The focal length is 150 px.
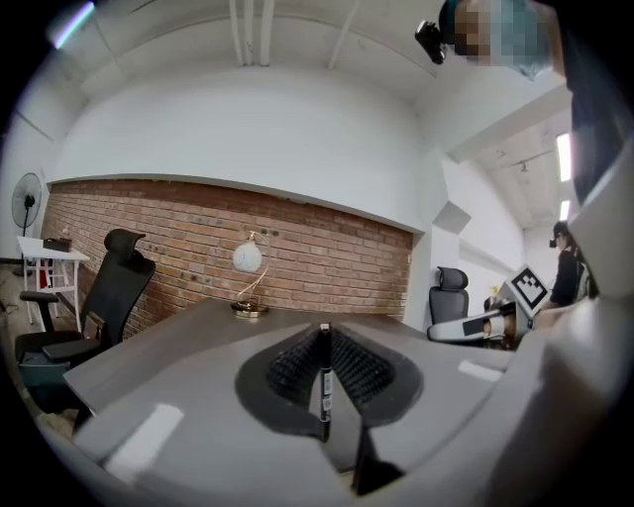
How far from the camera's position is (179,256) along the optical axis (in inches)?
28.00

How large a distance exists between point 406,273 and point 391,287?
187mm

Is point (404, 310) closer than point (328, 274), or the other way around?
point (328, 274)

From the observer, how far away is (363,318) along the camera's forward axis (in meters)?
0.869

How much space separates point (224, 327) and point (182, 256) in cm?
58.2

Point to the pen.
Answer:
(324, 387)

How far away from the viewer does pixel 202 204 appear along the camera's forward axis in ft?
2.511

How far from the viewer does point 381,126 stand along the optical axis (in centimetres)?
99.9

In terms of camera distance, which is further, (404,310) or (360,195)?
(404,310)

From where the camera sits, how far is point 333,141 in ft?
2.843

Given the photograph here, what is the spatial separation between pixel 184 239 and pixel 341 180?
3.357 feet

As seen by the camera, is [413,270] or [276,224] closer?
[276,224]

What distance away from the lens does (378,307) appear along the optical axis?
100.8cm

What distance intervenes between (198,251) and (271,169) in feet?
2.103

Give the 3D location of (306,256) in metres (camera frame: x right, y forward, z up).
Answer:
(-0.074, 0.907, -0.033)

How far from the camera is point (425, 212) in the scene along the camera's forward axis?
1008mm

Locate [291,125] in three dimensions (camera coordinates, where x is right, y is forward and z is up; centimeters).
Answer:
(-17.7, 80.2, 83.2)

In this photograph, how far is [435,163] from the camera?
911 mm
